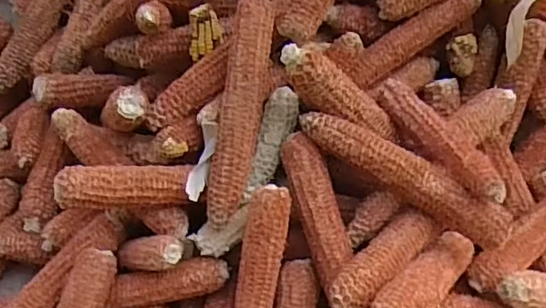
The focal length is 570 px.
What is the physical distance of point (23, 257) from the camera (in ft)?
1.68

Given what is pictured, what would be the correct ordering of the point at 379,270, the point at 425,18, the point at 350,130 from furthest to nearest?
the point at 425,18 > the point at 350,130 > the point at 379,270

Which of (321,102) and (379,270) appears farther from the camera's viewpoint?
(321,102)

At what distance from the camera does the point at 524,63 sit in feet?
1.64

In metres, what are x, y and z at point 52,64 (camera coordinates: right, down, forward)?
(-0.223, -0.091, 0.577)

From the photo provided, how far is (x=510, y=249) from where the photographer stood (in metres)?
0.46

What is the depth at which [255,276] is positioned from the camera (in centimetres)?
41.6

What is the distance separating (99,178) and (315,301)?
0.19 meters

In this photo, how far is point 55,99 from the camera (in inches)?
20.86

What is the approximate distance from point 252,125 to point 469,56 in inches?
8.36

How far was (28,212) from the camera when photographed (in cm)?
51.3

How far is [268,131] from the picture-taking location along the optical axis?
18.31 inches

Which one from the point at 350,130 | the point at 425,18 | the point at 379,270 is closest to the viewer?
the point at 379,270

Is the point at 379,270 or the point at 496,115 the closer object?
the point at 379,270

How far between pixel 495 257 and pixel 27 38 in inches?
19.46

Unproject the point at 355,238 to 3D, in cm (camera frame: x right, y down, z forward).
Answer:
(6.4, 6.6, 44.4)

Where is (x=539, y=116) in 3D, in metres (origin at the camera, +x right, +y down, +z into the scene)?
(0.247, -0.035, 0.535)

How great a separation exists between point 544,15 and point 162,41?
13.20 inches

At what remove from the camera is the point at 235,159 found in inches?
17.10

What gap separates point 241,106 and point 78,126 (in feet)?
0.49

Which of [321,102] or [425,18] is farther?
[425,18]

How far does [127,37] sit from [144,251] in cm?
23.7

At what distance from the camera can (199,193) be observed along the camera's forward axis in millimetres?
437
